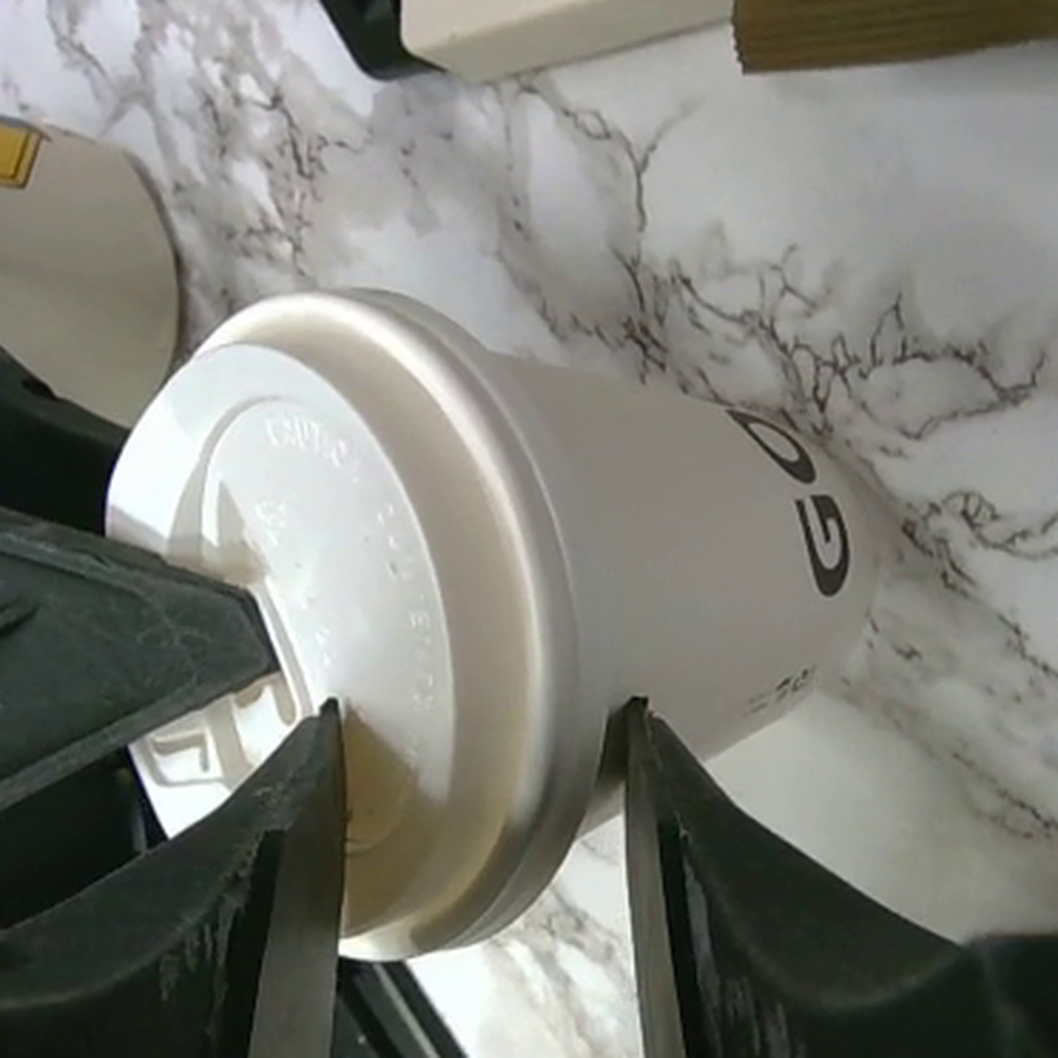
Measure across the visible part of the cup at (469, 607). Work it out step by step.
Real size ≈ 8.3 cm
Edges: (355, 956), (549, 367)
Apparent size = √((549 − 355)² + (956 − 367)²) = 620 px
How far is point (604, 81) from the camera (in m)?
0.240
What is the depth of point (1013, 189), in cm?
18.8
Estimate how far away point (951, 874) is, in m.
0.210
